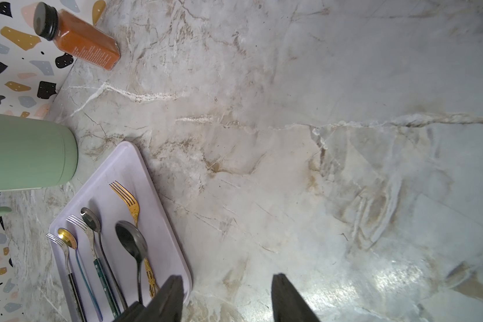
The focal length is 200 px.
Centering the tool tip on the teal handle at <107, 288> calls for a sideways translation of 23.7 cm left.
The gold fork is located 32.8 cm from the end effector's fingertips.
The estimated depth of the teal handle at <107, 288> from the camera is 37.9 cm.
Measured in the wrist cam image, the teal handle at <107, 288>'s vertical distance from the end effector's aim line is 26.9 cm down.
